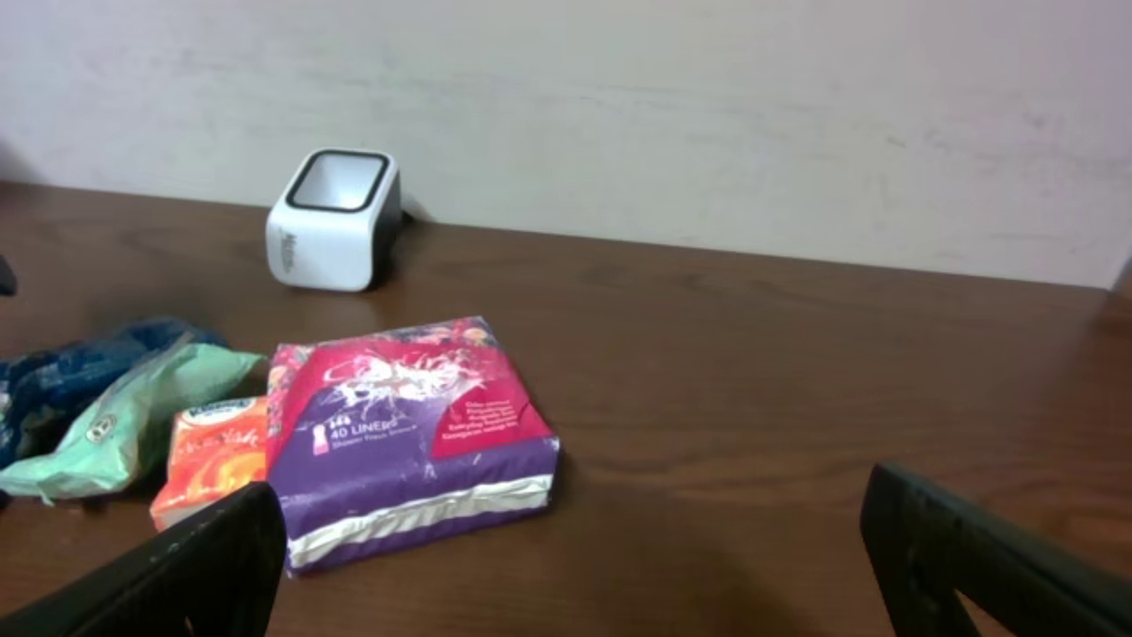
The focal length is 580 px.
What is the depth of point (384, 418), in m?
0.27
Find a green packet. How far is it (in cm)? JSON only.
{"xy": [112, 448], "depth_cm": 25.7}
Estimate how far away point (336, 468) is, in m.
0.25
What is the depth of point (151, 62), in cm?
55.9
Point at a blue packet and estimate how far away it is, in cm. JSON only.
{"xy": [53, 381], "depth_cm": 31.3}
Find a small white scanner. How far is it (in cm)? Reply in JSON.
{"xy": [336, 213], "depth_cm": 46.2}
